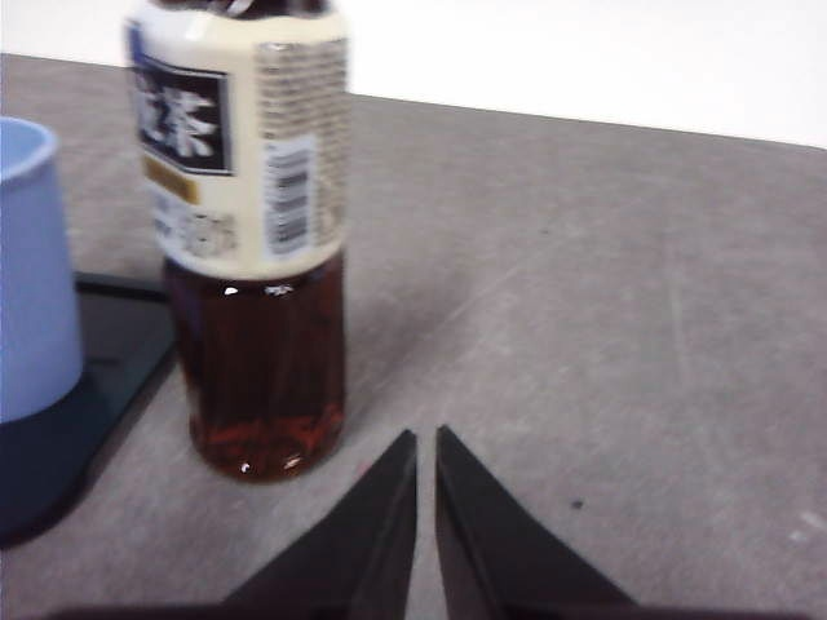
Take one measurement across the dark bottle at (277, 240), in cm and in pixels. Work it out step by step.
Actual size: about 5.9 cm
Edge pixels: (157, 242), (343, 239)
Size in pixels = sqrt((343 - 157)^2 + (242 - 239)^2) = 186 px
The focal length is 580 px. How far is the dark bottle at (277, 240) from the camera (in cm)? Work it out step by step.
Depth = focal length * actual size / size in pixels = 580 * 5.9 / 186 = 18.4 cm
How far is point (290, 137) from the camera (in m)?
0.162
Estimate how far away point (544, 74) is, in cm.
64.4
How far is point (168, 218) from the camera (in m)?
0.178
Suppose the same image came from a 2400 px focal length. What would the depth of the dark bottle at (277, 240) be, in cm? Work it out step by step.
Depth = focal length * actual size / size in pixels = 2400 * 5.9 / 186 = 76.1 cm
